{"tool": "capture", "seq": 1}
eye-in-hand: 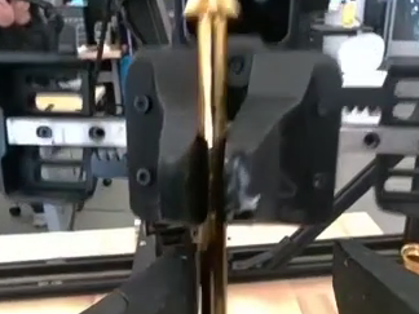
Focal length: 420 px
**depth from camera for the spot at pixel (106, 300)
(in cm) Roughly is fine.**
7

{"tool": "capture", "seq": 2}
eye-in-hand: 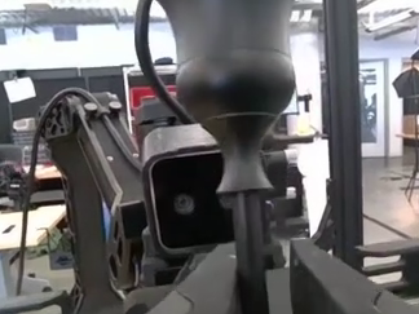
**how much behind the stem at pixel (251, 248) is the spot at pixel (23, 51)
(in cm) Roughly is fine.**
464

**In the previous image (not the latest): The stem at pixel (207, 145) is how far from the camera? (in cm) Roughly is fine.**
11

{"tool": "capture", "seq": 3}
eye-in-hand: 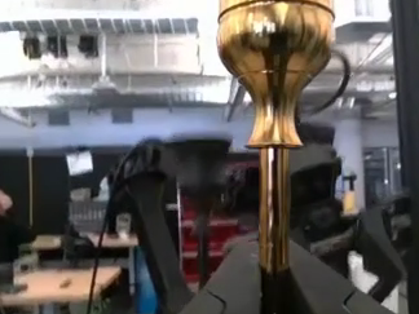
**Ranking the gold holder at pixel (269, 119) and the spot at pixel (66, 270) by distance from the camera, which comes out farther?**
spot at pixel (66, 270)

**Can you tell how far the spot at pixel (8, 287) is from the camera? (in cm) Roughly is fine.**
188

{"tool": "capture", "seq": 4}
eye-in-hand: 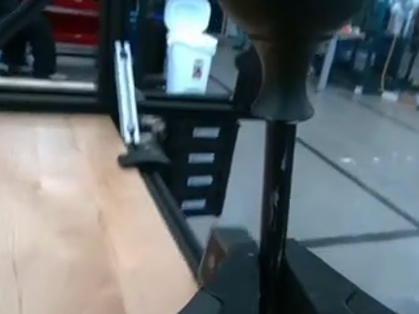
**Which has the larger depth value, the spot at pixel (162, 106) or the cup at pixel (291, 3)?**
spot at pixel (162, 106)

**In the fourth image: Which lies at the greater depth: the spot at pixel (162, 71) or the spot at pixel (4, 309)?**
spot at pixel (162, 71)

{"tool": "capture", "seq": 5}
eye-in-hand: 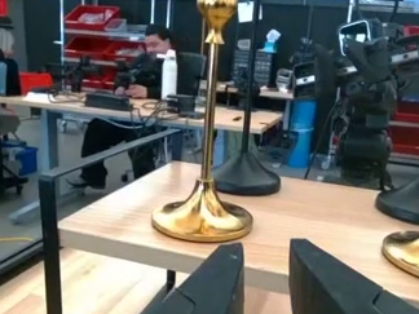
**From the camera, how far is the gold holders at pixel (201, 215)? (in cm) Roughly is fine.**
27

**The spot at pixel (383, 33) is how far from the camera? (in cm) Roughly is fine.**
62

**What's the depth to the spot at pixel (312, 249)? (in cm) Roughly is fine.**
9

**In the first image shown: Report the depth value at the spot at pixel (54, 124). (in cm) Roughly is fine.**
16

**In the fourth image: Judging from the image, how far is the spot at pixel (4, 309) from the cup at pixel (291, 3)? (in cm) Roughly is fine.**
27

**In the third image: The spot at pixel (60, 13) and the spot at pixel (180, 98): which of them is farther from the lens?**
spot at pixel (180, 98)

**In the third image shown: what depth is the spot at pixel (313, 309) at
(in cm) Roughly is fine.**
7

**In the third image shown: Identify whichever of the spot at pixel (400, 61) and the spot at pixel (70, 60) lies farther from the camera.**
spot at pixel (70, 60)

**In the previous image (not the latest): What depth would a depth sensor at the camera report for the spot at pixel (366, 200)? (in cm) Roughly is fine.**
246

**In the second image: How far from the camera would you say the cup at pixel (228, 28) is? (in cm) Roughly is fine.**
10

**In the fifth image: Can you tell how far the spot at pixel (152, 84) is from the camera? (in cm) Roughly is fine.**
262

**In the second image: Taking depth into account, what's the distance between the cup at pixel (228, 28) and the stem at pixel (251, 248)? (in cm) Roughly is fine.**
5

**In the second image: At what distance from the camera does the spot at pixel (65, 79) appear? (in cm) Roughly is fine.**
467

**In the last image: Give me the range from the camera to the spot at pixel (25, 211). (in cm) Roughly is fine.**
268

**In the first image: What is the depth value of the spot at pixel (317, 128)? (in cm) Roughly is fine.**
14

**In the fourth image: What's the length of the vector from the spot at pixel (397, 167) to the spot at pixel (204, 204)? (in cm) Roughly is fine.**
276

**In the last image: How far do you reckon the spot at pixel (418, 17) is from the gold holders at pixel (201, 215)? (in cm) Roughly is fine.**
463

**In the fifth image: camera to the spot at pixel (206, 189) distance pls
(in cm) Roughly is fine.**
27

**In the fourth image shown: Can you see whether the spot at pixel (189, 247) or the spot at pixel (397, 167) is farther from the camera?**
spot at pixel (397, 167)

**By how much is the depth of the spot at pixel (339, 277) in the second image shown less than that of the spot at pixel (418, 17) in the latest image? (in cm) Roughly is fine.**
406

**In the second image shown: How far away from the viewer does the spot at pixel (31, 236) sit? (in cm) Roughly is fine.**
180

